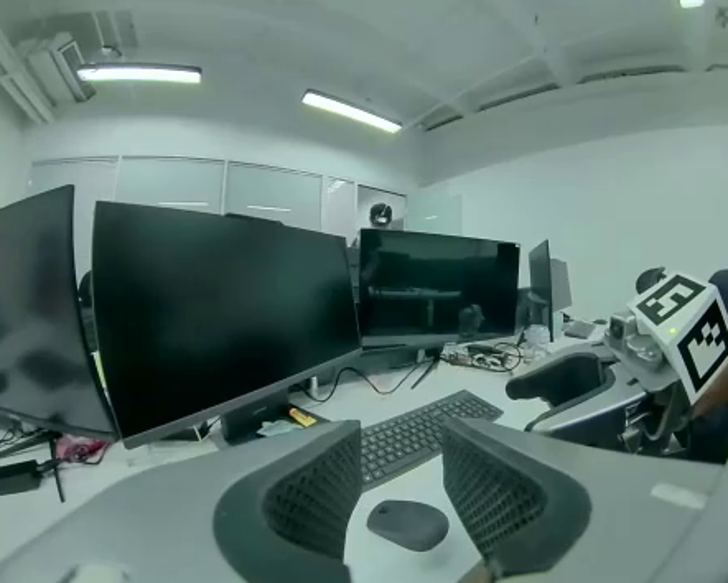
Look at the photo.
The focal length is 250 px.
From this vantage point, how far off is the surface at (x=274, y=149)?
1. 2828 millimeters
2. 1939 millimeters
1
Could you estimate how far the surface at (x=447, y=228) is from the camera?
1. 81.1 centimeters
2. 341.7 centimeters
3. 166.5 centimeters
2
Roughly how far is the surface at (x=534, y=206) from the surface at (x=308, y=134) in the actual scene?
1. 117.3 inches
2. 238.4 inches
1
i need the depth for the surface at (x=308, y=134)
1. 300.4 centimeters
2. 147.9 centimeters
1
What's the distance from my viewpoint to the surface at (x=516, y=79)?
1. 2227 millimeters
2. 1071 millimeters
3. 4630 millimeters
1
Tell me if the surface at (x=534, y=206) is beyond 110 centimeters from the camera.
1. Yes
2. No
1
